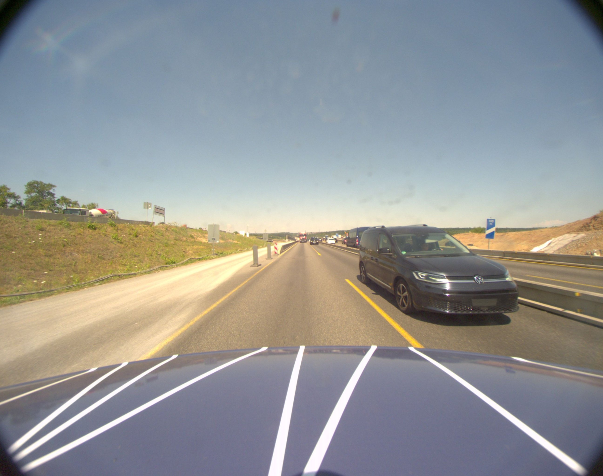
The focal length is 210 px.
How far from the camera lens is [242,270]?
37.9 ft

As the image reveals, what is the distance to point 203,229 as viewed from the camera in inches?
1541

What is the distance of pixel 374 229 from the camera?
19.3 metres

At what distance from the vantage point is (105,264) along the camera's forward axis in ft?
42.6

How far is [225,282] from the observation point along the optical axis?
8.56 metres

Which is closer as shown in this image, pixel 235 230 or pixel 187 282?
pixel 187 282

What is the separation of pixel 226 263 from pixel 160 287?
25.0 feet

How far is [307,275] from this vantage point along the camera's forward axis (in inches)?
376

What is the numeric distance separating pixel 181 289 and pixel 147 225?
65.6 feet

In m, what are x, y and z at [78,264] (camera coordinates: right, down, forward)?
(-12.40, 1.34, 11.71)

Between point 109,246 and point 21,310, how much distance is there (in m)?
11.0

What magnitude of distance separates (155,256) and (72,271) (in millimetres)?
6564

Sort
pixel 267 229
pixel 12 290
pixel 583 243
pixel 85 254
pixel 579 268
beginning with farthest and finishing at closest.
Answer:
pixel 267 229 → pixel 583 243 → pixel 85 254 → pixel 579 268 → pixel 12 290

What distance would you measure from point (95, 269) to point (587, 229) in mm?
57601

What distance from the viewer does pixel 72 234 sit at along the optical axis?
13879 mm

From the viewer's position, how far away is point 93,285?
8.79 metres

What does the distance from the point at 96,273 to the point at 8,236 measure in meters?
4.04

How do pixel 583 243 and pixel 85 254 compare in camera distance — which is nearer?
pixel 85 254

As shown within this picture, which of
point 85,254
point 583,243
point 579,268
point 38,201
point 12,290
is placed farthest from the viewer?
point 38,201

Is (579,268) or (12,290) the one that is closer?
(12,290)

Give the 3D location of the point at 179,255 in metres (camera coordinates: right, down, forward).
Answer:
(-11.84, 1.47, 20.29)

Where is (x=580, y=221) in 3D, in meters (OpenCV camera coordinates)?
(51.77, -3.52, 39.50)

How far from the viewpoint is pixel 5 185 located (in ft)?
194
